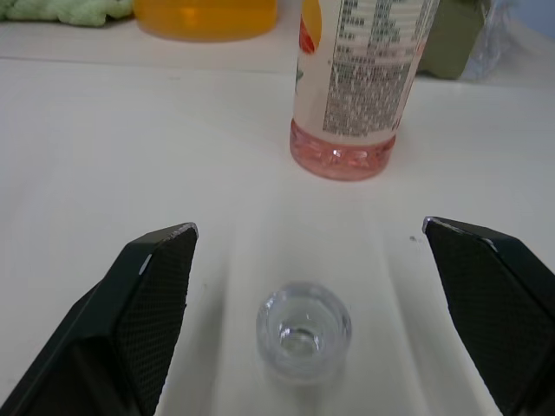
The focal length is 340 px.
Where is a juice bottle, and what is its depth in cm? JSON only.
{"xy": [361, 51], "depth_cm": 14.3}
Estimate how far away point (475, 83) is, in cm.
29.6
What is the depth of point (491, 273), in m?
0.07
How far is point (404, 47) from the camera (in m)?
0.15
